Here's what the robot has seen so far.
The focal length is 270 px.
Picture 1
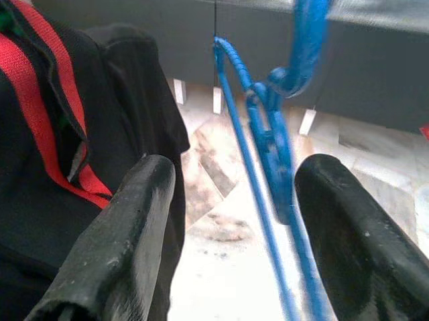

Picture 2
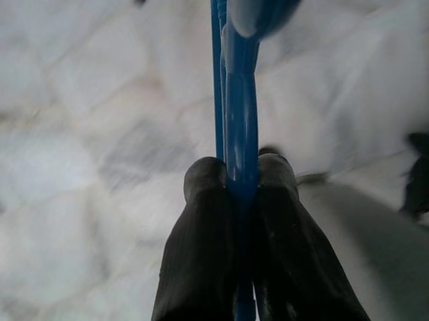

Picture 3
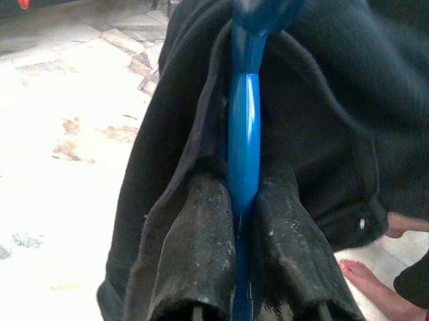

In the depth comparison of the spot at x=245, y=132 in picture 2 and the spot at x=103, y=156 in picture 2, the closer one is the spot at x=245, y=132 in picture 2.
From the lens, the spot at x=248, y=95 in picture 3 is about 7.5 centimetres away.
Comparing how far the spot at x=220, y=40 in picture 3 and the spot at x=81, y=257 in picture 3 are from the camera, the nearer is the spot at x=220, y=40 in picture 3.
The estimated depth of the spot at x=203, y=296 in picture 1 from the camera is 74.6 centimetres.
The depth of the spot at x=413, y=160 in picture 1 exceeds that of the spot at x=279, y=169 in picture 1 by 95.5 centimetres.
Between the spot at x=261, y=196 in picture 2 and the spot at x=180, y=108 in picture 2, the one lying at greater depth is the spot at x=180, y=108 in picture 2.
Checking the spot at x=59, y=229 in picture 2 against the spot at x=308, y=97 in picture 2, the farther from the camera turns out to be the spot at x=59, y=229 in picture 2.
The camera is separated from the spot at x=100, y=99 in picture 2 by 63.0 centimetres.
